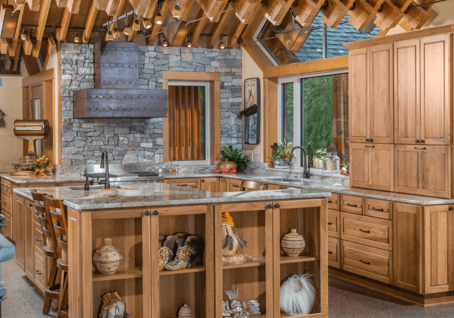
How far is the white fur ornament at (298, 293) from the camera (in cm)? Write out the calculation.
Edges: (297, 273), (297, 315)
Actual size ≈ 31.9 cm
Size in pixels = 315 − 273 = 42 px
Focal length ≈ 490 px
Distance = focal length × actual size ÷ size in pixels = 490 × 31.9 ÷ 42 = 372.2 cm
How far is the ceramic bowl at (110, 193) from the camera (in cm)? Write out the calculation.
Edges: (99, 193), (118, 192)
Actual size ≈ 15.8 cm
Size in pixels = √((118 − 99)² + (193 − 192)²) = 19 px
Distance = focal length × actual size ÷ size in pixels = 490 × 15.8 ÷ 19 = 407.5 cm
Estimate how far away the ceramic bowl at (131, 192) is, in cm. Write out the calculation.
Edges: (118, 192), (141, 191)
Actual size ≈ 17.4 cm
Size in pixels = √((141 − 118)² + (192 − 191)²) = 23 px
Distance = focal length × actual size ÷ size in pixels = 490 × 17.4 ÷ 23 = 370.7 cm
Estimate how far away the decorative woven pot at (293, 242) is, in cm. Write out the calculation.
Edges: (284, 234), (301, 251)
Actual size ≈ 18.4 cm
Size in pixels = √((301 − 284)² + (251 − 234)²) = 24 px
Distance = focal length × actual size ÷ size in pixels = 490 × 18.4 ÷ 24 = 375.7 cm
